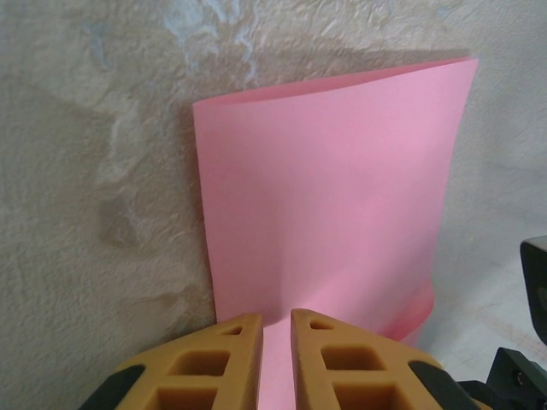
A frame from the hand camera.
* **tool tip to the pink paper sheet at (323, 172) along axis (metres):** 0.01
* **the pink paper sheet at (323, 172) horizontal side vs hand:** right
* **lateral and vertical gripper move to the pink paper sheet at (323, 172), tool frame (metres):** right: 0.01 / up: 0.04
